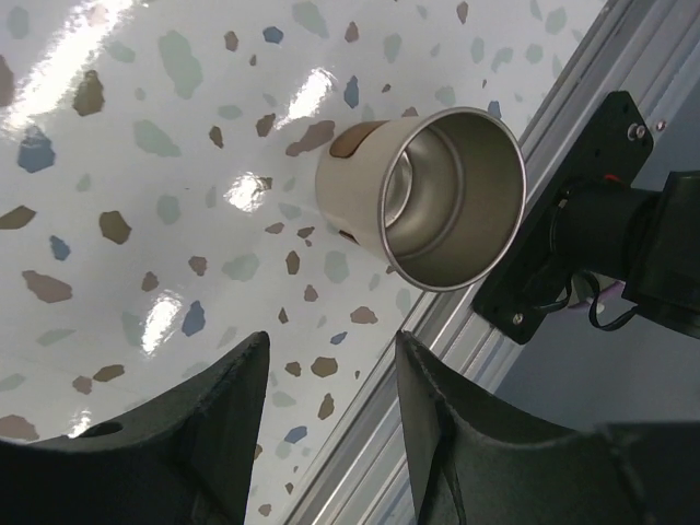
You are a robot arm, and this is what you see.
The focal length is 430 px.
Input: How far is it from the fingertips to the beige cup in cm? No need to be exact.
Output: around 13 cm
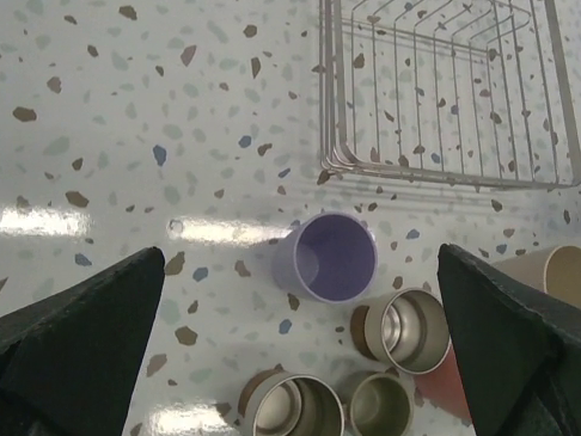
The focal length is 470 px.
Input: How far is it from the fingertips to the beige metal cup at (291, 413) in cm? No need to be exact.
Output: around 36 cm
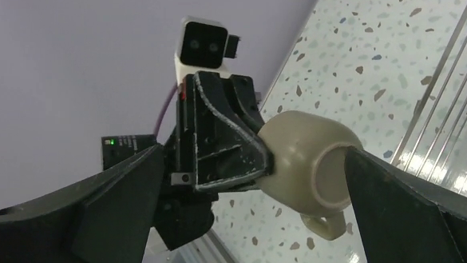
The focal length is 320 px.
Input: How far is it from the fingertips to the round olive-beige handled cup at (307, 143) in cm? No need to be exact.
Output: around 4 cm
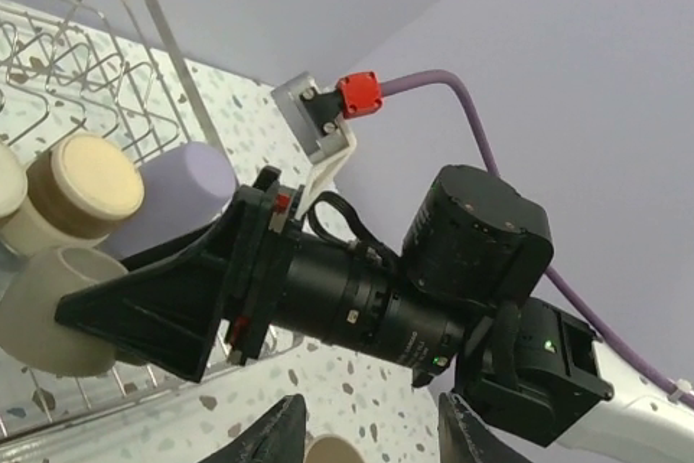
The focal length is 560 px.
Input: How far is it from the fingertips to the silvery-beige cup at (25, 328) in cm? No need to be exact.
Output: around 24 cm
